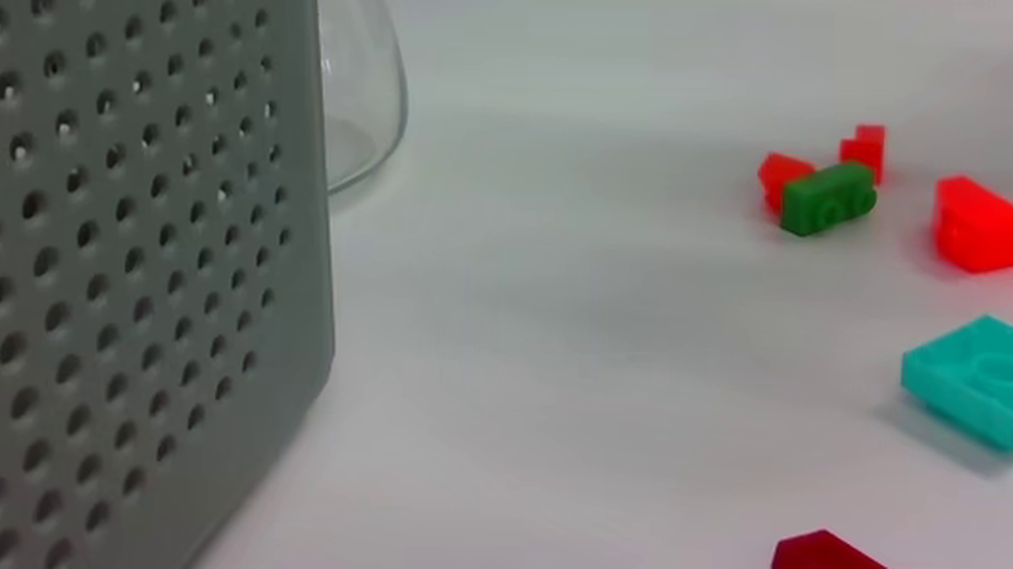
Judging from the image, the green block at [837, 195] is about 3.2 cm long.
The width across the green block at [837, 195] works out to 1.8 cm.
